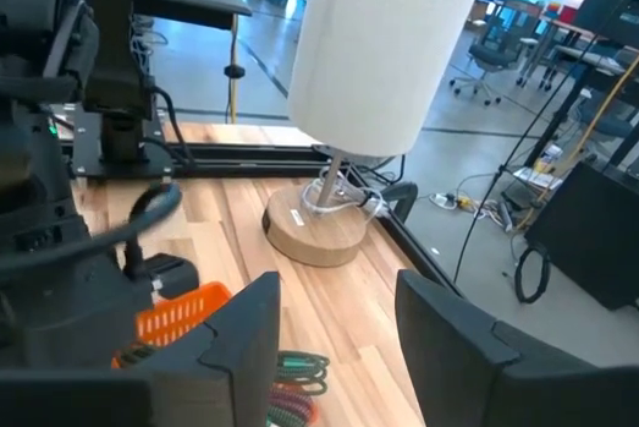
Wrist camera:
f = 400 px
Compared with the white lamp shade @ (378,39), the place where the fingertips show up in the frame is lower.
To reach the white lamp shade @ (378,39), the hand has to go right.
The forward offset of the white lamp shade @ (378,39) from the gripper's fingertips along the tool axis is 28.8 cm.
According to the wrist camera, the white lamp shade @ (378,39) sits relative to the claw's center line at 8.1 cm up.
